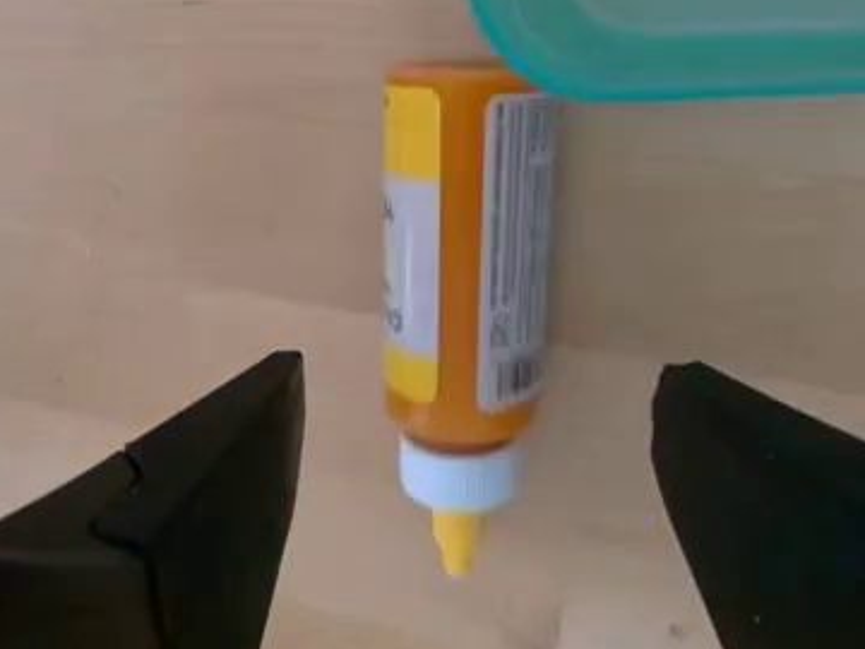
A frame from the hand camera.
[request] Is the bottle within a radius of 2 centimeters around the gripper fingertips?
A: Yes B: No
[reply] B
